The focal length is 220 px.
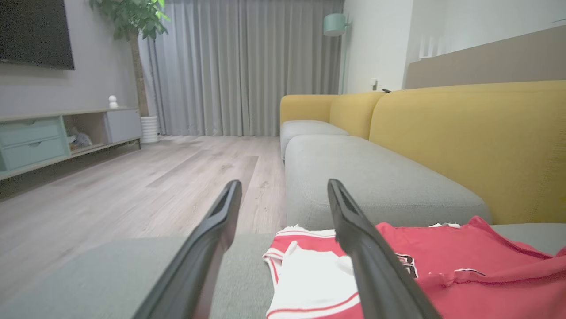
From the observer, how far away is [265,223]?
1.083m

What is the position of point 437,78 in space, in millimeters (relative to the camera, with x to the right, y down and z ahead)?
(955, -562, 1307)

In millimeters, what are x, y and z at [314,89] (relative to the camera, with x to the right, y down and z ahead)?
(505, -1262, 3441)

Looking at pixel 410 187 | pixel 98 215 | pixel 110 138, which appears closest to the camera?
pixel 410 187

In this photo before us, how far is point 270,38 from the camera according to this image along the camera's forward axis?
321.4cm

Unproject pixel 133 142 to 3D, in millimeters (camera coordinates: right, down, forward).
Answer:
(-1978, -345, 2817)

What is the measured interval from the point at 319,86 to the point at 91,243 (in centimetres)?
332.3

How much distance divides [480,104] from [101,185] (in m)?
2.136

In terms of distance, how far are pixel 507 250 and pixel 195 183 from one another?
1599 mm

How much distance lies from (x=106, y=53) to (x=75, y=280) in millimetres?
3080

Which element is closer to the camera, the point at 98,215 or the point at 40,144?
the point at 98,215

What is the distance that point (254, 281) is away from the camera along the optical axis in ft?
0.888

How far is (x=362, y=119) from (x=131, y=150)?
2.536 meters

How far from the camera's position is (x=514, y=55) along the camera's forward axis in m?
0.843

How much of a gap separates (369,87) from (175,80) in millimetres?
2829

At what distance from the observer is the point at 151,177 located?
166.7cm

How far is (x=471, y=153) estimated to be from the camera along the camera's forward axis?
71.3cm

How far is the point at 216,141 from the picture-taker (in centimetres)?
305.7

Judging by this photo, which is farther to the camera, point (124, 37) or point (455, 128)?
point (124, 37)

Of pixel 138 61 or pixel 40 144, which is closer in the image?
pixel 40 144

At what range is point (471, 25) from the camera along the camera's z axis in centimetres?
131.0

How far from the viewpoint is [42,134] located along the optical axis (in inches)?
56.12

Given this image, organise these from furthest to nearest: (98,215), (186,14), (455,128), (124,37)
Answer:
1. (186,14)
2. (124,37)
3. (98,215)
4. (455,128)
